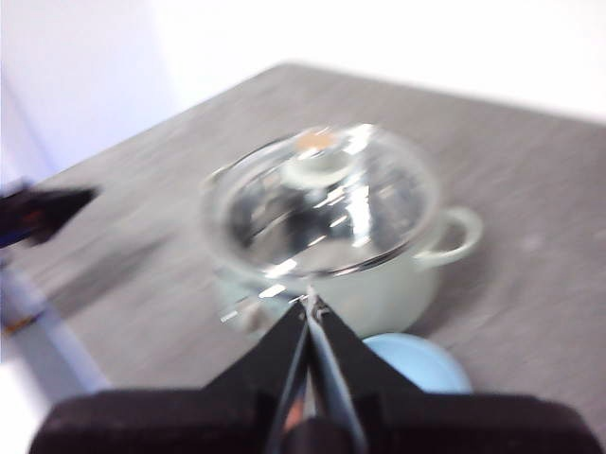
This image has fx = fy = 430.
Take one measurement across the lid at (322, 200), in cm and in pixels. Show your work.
Physical size ~ 22.8 cm
Edge pixels: (207, 210), (438, 192)
Apparent size = sqrt((438 - 207)**2 + (210 - 192)**2) = 232 px
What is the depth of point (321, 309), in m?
0.123
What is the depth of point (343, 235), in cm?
52.7
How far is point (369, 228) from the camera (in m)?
0.508
